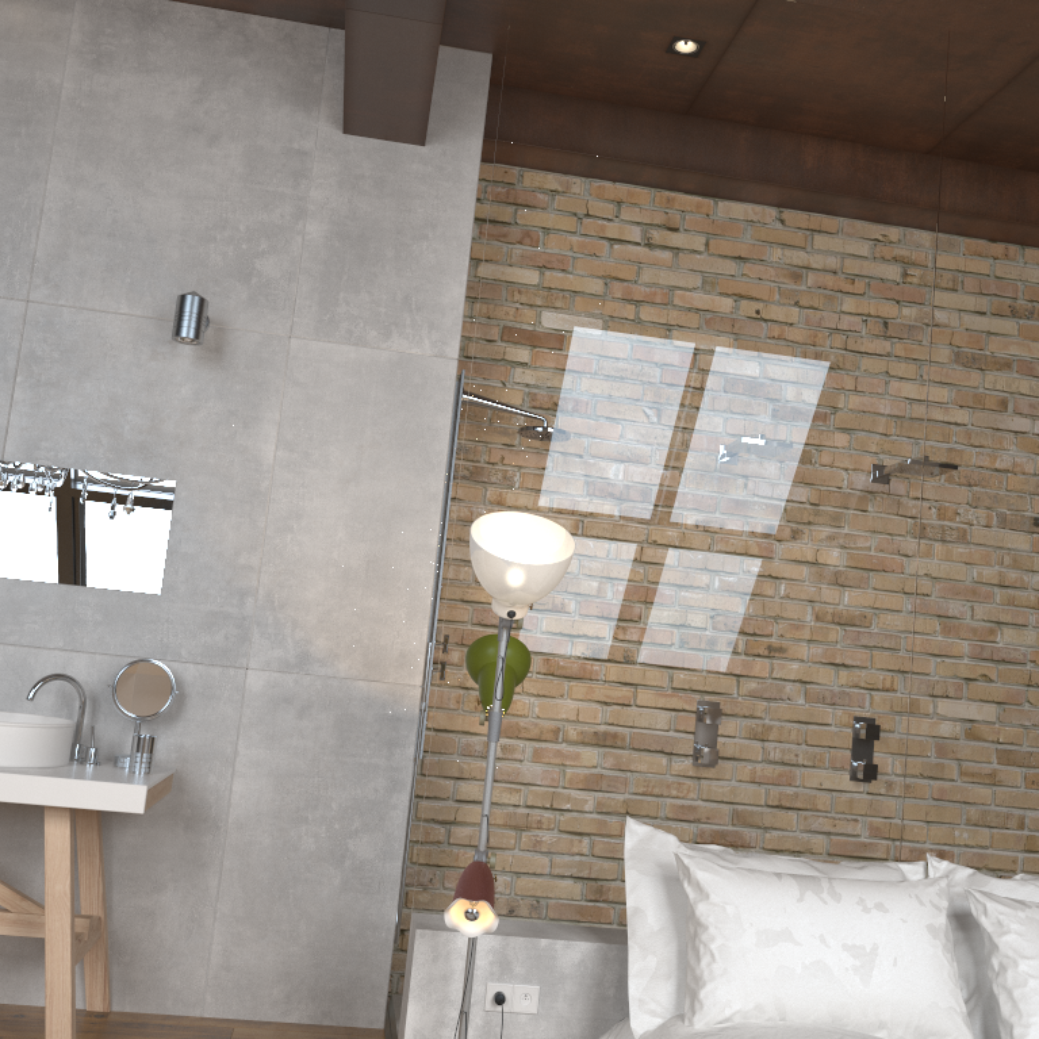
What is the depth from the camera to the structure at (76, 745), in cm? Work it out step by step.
Edges: (37, 680), (97, 764)
Actual span parallel to the image plane ≈ 32.1 cm
Apparent span = √((97 - 37)² + (764 - 680)²) = 103 px
Focal length ≈ 1200 px
Depth = focal length · actual span / apparent span = 1200 · 32.1 / 103 = 374.0 cm
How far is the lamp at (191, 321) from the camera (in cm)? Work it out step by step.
Edges: (191, 292), (191, 344)
Actual span parallel to the image plane ≈ 17.3 cm
Apparent span = 344 - 292 = 52 px
Depth = focal length · actual span / apparent span = 1200 · 17.3 / 52 = 399.2 cm
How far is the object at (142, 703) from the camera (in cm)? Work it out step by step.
Edges: (153, 658), (118, 766)
Actual span parallel to the image plane ≈ 35.6 cm
Apparent span = √((153 - 118)² + (766 - 658)²) = 114 px
Depth = focal length · actual span / apparent span = 1200 · 35.6 / 114 = 374.7 cm
